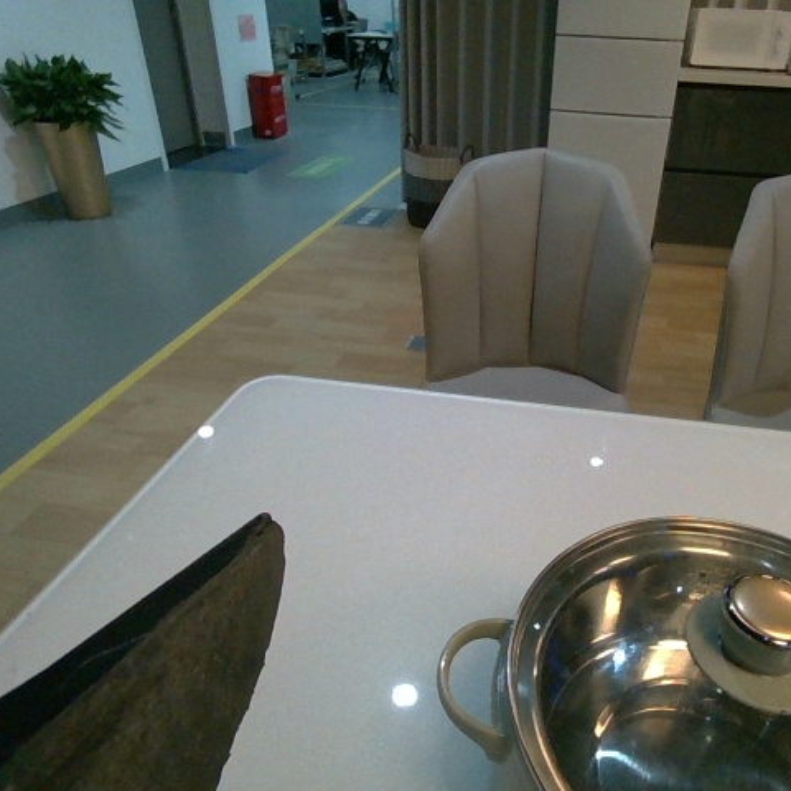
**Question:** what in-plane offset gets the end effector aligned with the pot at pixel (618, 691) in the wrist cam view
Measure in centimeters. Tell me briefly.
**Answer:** Move 7.1 centimeters right and 29.3 centimeters down.

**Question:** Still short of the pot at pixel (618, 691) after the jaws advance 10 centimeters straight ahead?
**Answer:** Yes

